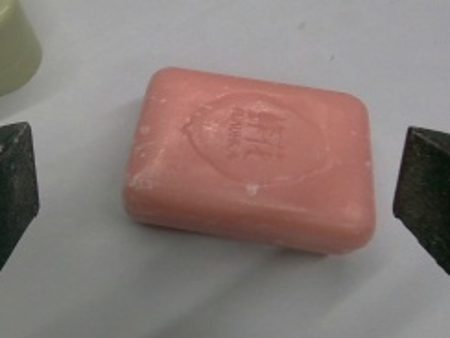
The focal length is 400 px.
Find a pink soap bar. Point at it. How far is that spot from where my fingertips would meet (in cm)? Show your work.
Where the fingertips would meet: pixel (209, 145), depth ≈ 11.4 cm
Pink soap bar: pixel (249, 169), depth ≈ 12.2 cm
Forward = object depth - fingertip depth = 12.2 - 11.4 = 0.8 cm
Right of the fingertips ≈ 1.3 cm
Down from the fingertips ≈ 0.8 cm
Total distance = sqrt(forward^2 + right^2 + down^2) = sqrt(0.8^2 + 1.3^2 + 0.8^2) = 1.7 cm
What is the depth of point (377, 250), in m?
0.138
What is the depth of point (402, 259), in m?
0.136
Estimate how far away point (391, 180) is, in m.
0.152
